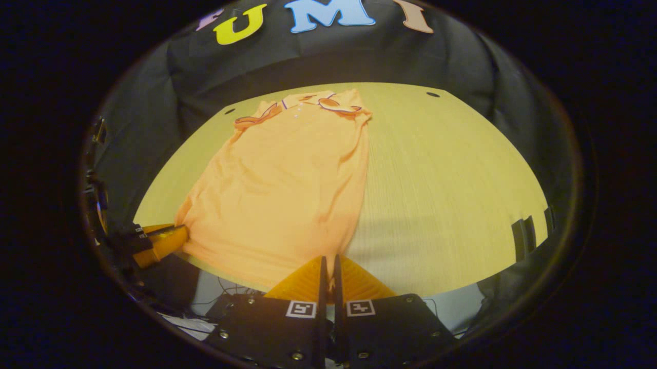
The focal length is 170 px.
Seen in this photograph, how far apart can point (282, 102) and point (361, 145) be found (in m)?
0.370

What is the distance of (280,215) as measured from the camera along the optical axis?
0.185m

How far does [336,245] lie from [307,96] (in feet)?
1.627

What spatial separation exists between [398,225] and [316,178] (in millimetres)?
122

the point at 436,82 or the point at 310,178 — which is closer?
the point at 310,178

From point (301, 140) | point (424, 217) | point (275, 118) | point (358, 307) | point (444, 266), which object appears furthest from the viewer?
point (275, 118)

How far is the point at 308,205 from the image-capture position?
18.9cm

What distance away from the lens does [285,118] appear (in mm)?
359

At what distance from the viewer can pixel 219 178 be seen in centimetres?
23.9

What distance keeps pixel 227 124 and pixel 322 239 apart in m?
0.522

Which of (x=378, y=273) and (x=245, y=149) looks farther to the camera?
(x=245, y=149)

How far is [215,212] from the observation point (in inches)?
7.70

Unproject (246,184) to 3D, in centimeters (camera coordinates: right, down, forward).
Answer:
(-12.3, -0.7, 22.1)

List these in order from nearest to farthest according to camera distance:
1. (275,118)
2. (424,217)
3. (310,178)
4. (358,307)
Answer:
(358,307)
(424,217)
(310,178)
(275,118)

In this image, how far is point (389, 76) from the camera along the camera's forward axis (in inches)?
19.62

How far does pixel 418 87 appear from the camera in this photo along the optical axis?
480 mm

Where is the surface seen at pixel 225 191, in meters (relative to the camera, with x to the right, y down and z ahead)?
(-0.162, 0.006, 0.218)

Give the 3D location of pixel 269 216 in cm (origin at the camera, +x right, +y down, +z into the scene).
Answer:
(-7.2, 3.7, 18.6)

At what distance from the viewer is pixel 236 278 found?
137mm

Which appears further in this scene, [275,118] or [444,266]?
[275,118]

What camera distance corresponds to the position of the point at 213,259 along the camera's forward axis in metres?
0.150

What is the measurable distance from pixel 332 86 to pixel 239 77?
18.49 inches

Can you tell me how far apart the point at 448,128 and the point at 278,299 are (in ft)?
1.358
